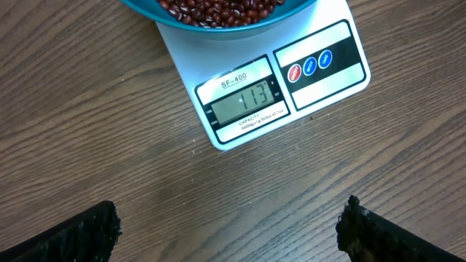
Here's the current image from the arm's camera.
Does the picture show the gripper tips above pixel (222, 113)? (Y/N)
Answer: N
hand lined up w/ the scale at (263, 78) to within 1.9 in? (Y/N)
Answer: Y
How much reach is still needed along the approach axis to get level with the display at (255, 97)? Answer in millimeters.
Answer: 127 mm
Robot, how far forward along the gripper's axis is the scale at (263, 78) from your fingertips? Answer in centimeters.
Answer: 13.1 cm
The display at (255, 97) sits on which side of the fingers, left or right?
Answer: right
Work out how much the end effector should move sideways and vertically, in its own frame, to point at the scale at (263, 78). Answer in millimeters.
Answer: right: 25 mm, then up: 23 mm
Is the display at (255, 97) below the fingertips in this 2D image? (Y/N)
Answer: N
